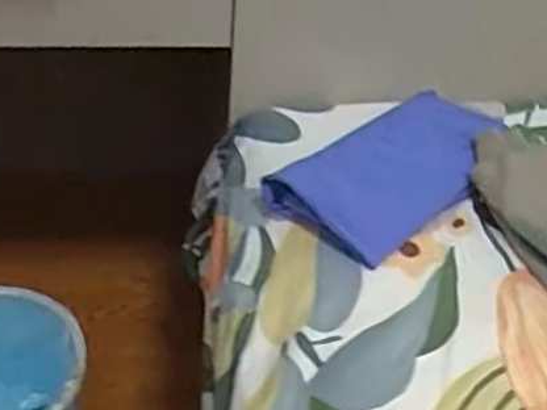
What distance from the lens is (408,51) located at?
1.023 m

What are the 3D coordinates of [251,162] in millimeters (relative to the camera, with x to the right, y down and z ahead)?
(-24, -47, 861)

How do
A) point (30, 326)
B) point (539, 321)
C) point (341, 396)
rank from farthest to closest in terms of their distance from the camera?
1. point (30, 326)
2. point (539, 321)
3. point (341, 396)

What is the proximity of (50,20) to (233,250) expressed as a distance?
1.040ft

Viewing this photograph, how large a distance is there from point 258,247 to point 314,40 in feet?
1.039

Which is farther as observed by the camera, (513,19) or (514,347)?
(513,19)

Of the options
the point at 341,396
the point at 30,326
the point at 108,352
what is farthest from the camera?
the point at 108,352

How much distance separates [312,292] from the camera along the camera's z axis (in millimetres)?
708

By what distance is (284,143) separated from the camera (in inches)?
33.83

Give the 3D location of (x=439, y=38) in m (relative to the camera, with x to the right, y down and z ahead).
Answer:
(0.215, -0.215, 1.018)

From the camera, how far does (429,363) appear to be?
65.5 centimetres

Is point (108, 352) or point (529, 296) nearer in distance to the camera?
point (529, 296)

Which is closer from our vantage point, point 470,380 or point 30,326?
point 470,380

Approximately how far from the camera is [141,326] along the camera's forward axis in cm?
135.4

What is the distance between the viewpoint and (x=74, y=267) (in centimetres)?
136.7

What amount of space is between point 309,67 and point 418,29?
0.145m

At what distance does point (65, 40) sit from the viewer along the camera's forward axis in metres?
0.852

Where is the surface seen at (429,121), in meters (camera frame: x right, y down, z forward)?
(0.165, -0.089, 0.835)

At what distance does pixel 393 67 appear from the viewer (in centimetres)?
104.1

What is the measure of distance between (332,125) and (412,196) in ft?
0.453

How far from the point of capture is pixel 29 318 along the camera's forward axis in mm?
1003

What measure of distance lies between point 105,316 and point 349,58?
642 mm

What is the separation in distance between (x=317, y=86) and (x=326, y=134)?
0.200 meters
